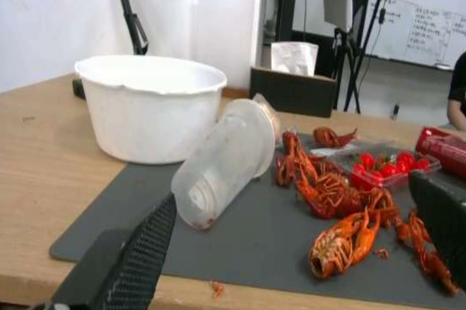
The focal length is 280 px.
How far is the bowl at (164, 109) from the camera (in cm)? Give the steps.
Real size ≈ 18.2 cm
Opposite edges: (88, 107), (216, 112)
Apparent size = √((216 − 88)² + (112 − 107)²) = 128 px
Depth = focal length × real size / apparent size = 280 × 18.2 / 128 = 39.8 cm
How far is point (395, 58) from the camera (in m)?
2.525
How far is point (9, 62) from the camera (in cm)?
80.2
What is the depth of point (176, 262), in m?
0.270
